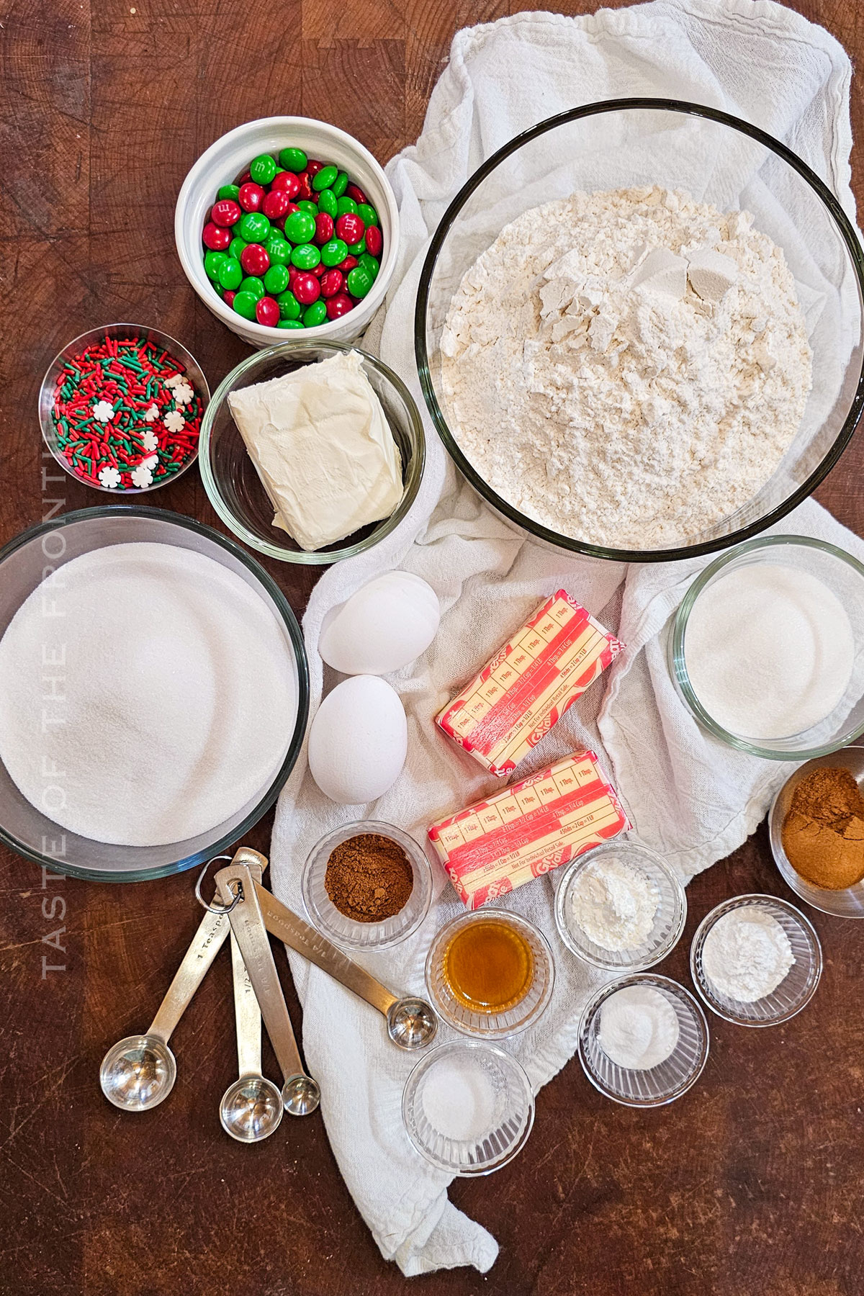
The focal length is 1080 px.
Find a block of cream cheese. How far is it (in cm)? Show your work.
Position in the image: (322, 450)
Opposite edges: (293, 372), (353, 533)
Apparent span = sqrt((353 - 293)^2 + (533 - 372)^2) = 172 px
Actual span ≈ 7.6 cm
Distance = focal length * actual span / apparent span = 1080 * 7.6 / 172 = 47.7 cm
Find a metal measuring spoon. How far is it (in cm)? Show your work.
Position in the image: (267, 986)
Opposite edges: (231, 865), (306, 1114)
Apparent span = sqrt((306 - 231)^2 + (1114 - 865)^2) = 260 px
Actual span ≈ 12.4 cm
Distance = focal length * actual span / apparent span = 1080 * 12.4 / 260 = 51.5 cm
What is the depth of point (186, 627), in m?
0.48
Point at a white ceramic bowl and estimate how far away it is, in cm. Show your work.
Position in the image: (233, 166)
Opposite edges: (210, 145), (376, 309)
Apparent span = sqrt((376 - 210)^2 + (309 - 145)^2) = 233 px
Actual span ≈ 10.7 cm
Distance = focal length * actual span / apparent span = 1080 * 10.7 / 233 = 49.6 cm
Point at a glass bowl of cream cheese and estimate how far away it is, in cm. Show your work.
Position in the image: (312, 451)
Opposite edges: (206, 490), (419, 415)
Apparent span = sqrt((419 - 206)^2 + (490 - 415)^2) = 226 px
Actual span ≈ 10.1 cm
Distance = focal length * actual span / apparent span = 1080 * 10.1 / 226 = 48.3 cm
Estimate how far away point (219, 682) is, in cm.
48.1
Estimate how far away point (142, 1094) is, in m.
0.52
